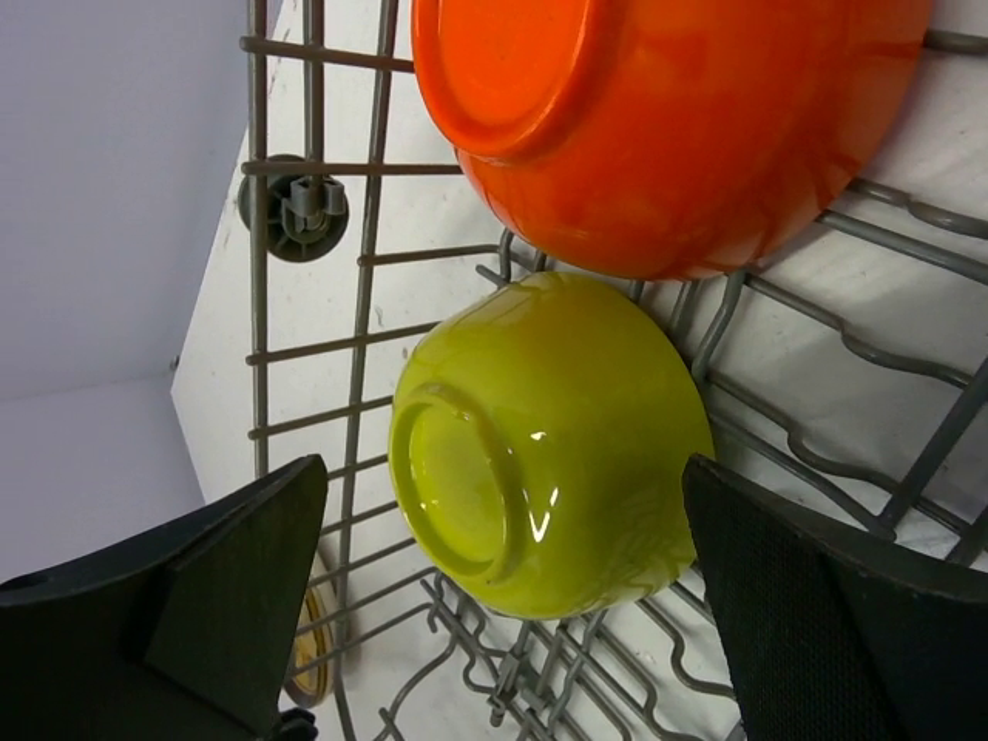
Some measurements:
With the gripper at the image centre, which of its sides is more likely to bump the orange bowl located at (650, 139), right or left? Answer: right
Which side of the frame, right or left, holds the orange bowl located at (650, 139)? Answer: right
